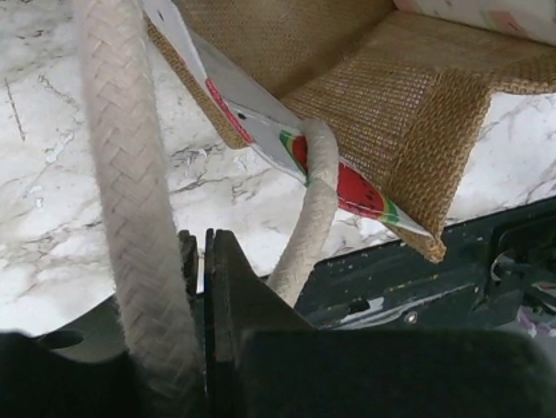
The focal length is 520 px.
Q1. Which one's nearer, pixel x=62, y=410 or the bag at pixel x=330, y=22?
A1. pixel x=62, y=410

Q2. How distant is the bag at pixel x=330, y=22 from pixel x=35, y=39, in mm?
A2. 161 mm

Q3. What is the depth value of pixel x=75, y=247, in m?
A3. 0.290 m

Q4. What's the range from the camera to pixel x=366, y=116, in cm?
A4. 22.9 cm

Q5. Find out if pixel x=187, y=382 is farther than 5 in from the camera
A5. no

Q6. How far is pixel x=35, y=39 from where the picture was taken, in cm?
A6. 23.3 cm

